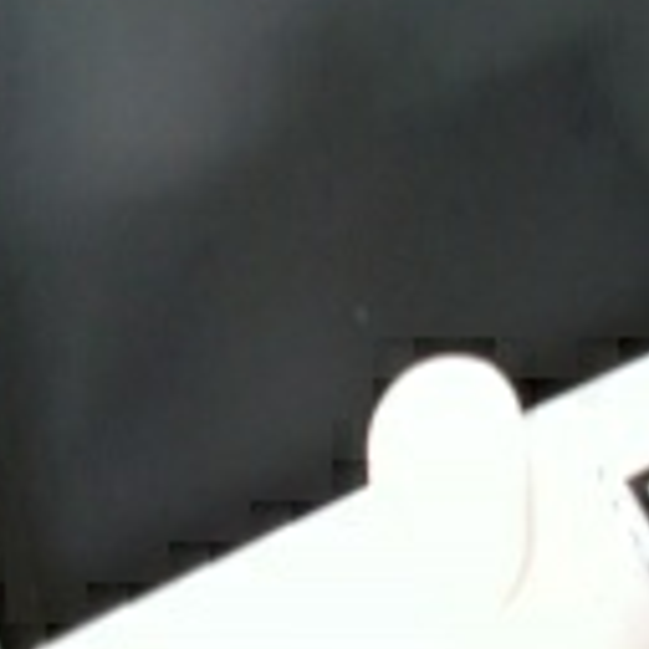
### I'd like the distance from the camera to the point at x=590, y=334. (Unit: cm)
13.2 centimetres.

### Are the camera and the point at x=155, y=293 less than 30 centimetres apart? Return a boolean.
True

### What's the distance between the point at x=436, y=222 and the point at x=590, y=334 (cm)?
3.1 centimetres.

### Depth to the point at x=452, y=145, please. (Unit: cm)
12.0 centimetres.

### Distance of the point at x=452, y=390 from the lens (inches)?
4.1 inches.

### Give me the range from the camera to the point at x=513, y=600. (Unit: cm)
10.6 centimetres.

